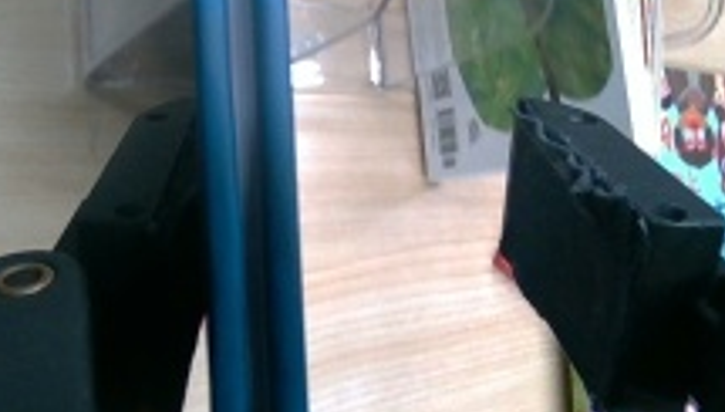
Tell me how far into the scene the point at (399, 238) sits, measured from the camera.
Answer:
39.8 cm.
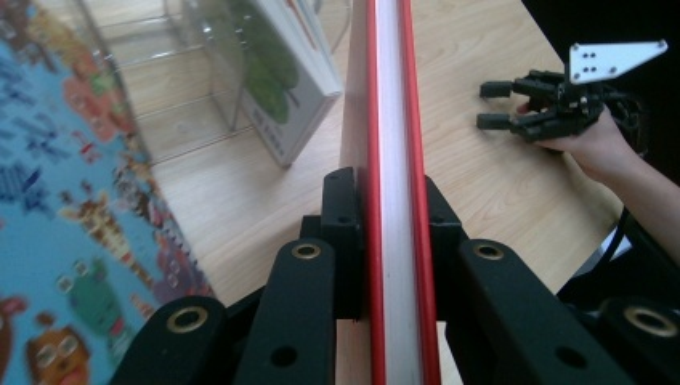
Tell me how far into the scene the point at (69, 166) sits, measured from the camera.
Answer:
18.9 cm.
